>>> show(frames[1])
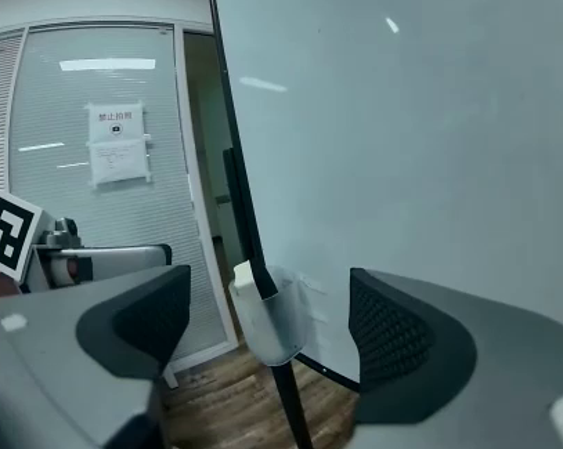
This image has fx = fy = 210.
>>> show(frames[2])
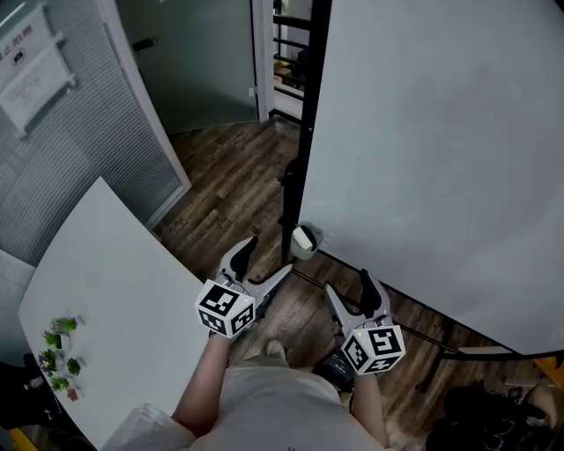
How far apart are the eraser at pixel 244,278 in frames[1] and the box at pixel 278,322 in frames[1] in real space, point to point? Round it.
0.06 meters
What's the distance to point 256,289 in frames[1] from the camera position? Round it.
0.22 meters
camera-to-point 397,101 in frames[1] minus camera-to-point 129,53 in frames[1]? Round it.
-0.74 meters
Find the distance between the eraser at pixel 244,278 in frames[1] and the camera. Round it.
0.23 meters
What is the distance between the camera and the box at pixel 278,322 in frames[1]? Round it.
0.23 meters
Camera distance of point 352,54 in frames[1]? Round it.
0.13 meters
